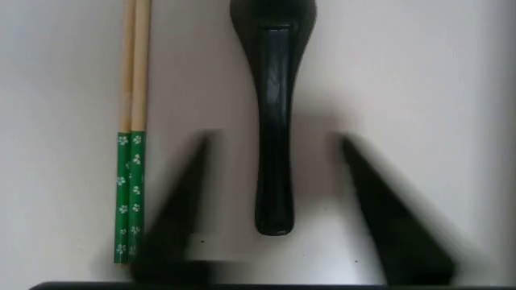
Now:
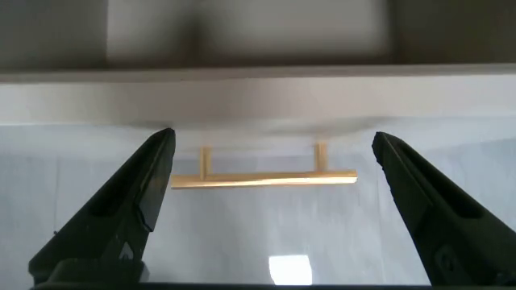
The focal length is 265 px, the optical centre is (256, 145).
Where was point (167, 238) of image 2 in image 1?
[61, 220]
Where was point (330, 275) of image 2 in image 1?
out of view
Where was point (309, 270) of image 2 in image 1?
out of view
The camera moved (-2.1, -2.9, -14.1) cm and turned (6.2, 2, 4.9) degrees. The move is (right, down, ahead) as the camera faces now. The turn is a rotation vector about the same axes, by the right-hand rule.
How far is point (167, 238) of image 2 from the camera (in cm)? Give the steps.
In image 1: (61, 220)
Lens distortion: small
Corrected for the turn = (61, 220) rotated by (-6.2, -2, -4.9) degrees = (47, 273)
Parallax in x = 47 - 167 = -120 px
Pixels from centre = 47 - 256 = -209 px
Depth = (focal length × move right - pixels from centre × move ahead) / parallax = (265 × (-2.1) - (-209) × (-14.1)) / (-120) = (-556.5 - 2946.9) / (-120) = -3503.4 / (-120) = 29.2 cm
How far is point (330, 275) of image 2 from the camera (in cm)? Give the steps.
In image 1: out of view, so can't triangulate
Estimated depth ≈ 29.1 cm
